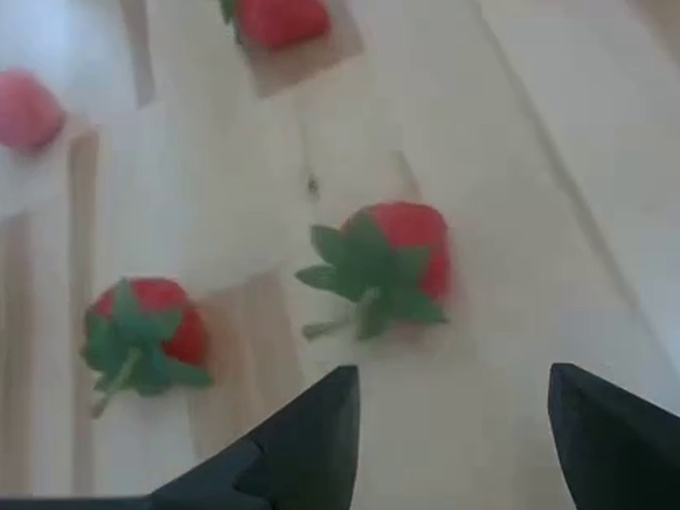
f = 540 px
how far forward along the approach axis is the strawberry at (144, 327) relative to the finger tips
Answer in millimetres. 39 millimetres
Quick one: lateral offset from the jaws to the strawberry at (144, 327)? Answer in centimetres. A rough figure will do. left by 8 centimetres
